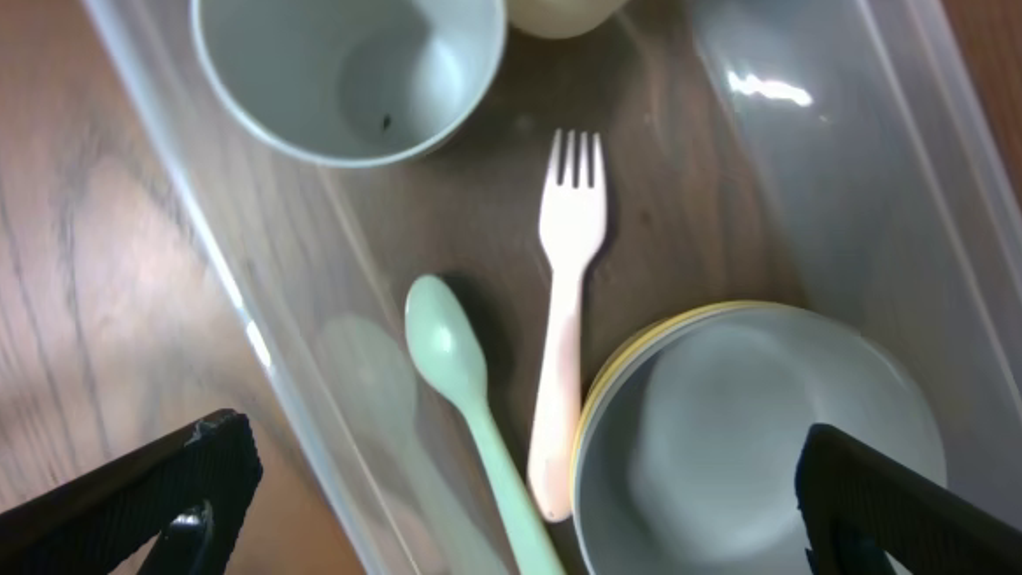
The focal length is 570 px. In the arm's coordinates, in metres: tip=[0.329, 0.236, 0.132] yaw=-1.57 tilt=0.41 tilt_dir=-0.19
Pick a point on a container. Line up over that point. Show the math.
Container: at (823, 34)
Where the gripper would land: (491, 332)
Error right in the image ~ 0.139 m
Error up in the image ~ 0.127 m
Image right, in the arm's axes = (cos(yaw), sin(yaw)) = (cos(-1.57), sin(-1.57)) = (0.001, -1.000)
Image up, in the arm's axes = (-sin(yaw), cos(yaw)) = (1.000, 0.001)
Move = error right * image right + error up * image up = 0.139 * (0.001, -1.000) + 0.127 * (1.000, 0.001) = (0.127, -0.139) m
Goal = tip + move = (0.329, 0.236) + (0.127, -0.139) = (0.456, 0.097) m
Length of the move = sqrt(0.127**2 + (-0.139)**2) = 0.188 m
Already lined up (within 0.02 m)? 0.188 >= 0.02, so no
